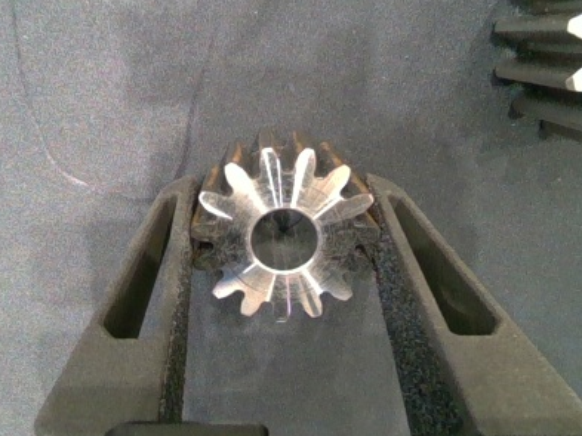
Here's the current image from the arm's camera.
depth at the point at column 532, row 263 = 14.1cm
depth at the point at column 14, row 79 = 11.2cm
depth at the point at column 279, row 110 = 12.0cm
